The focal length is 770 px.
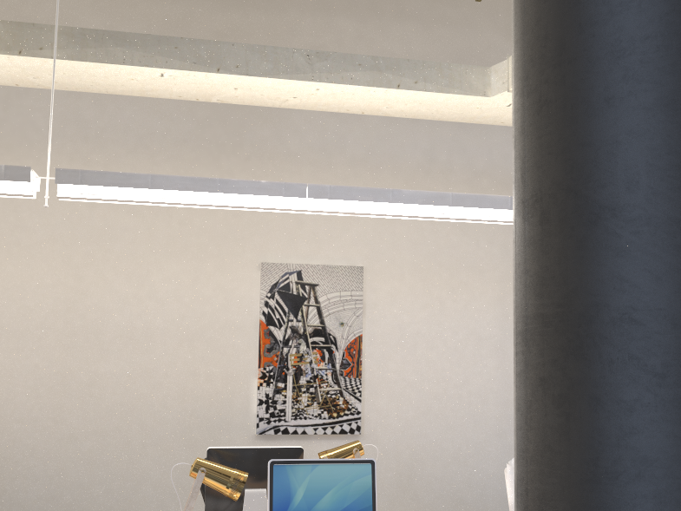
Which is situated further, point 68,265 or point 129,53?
point 68,265

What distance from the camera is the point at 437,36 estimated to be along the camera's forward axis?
19.3 ft

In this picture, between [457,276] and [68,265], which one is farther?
[457,276]

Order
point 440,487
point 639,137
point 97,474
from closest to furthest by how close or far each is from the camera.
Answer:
point 639,137
point 97,474
point 440,487

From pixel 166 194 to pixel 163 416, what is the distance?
1.98m

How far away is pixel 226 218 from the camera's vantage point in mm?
5424

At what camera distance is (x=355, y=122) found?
5.68m

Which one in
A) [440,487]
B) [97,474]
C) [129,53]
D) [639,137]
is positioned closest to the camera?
[639,137]

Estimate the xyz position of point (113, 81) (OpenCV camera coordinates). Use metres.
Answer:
(-1.20, -0.92, 4.12)

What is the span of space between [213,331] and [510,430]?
2.27 metres

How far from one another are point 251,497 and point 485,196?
194 cm

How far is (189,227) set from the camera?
211 inches

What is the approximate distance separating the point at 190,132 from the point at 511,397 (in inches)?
118

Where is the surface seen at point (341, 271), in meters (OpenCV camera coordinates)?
(0.01, 0.12, 5.46)

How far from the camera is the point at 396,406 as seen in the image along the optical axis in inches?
215

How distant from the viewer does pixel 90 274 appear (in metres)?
5.21

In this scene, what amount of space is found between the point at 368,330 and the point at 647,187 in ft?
14.8

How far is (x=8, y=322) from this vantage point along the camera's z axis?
16.7ft

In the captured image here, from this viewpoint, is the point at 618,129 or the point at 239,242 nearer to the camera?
the point at 618,129

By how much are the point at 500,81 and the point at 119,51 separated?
199 centimetres

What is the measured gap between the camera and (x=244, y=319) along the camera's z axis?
535 cm

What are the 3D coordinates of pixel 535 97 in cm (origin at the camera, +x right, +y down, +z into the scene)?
(31, -25, 121)

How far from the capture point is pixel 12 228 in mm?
5164
